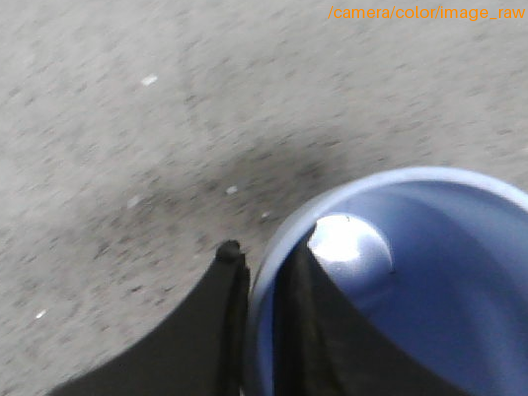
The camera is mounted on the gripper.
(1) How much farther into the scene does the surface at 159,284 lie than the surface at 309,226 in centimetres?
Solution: 12.4 centimeters
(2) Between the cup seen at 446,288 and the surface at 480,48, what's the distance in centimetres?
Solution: 15.0 centimeters
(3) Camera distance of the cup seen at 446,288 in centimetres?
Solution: 15.9 centimeters
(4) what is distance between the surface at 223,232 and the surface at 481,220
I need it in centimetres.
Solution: 12.8 centimeters
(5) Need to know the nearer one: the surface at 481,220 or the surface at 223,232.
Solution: the surface at 481,220
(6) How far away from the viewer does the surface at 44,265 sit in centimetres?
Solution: 23.0 centimeters
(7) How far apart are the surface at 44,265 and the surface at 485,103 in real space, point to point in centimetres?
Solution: 23.0 centimeters
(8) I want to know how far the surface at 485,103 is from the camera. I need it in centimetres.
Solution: 24.6 centimeters
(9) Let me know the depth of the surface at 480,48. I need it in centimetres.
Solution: 24.9 centimeters
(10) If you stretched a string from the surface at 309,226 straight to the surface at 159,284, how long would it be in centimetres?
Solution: 14.1 centimeters
